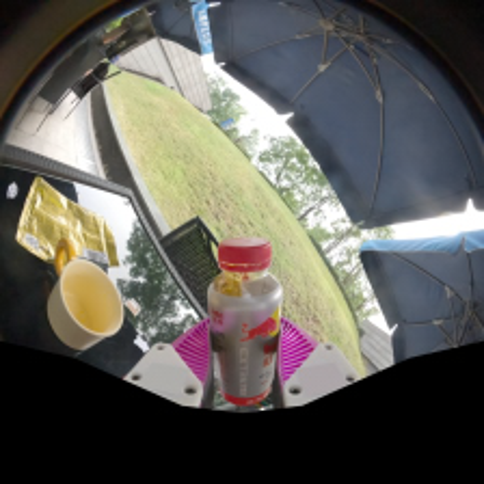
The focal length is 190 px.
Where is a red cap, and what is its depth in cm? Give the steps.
Position in the image: (245, 253)
Edge pixels: (219, 254), (271, 254)
Size in pixels = 271 - 219 = 52 px
Physical size ≈ 3.1 cm
Depth = focal length · physical size / size in pixels = 190 · 3.1 / 52 = 11.3 cm
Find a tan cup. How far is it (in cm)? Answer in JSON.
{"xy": [87, 299], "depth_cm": 16.8}
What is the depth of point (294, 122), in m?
1.490
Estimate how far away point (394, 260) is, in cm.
134.6
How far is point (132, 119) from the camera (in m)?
2.768
